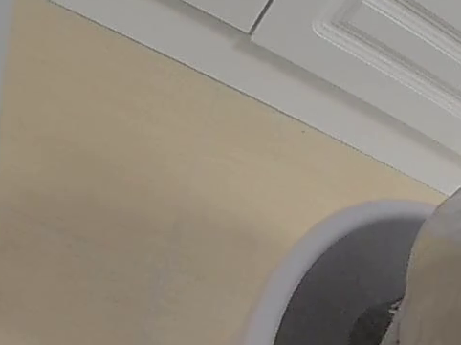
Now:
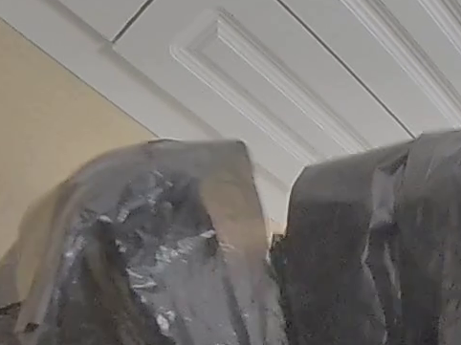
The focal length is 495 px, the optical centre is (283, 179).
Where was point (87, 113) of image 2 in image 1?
[235, 113]
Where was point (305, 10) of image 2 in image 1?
out of view
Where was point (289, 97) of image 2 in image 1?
[446, 52]
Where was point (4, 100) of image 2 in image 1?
[150, 115]
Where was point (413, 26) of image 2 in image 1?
out of view
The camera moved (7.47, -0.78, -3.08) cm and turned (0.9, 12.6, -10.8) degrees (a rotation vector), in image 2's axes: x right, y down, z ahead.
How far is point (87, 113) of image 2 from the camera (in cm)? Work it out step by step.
Same point in image 1: (235, 113)
Lens distortion: too large to triangulate
Depth by eye ≈ 57.7 cm
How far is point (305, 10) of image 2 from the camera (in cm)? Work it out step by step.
Same point in image 1: out of view, so can't triangulate
Depth by eye ≈ 48.6 cm
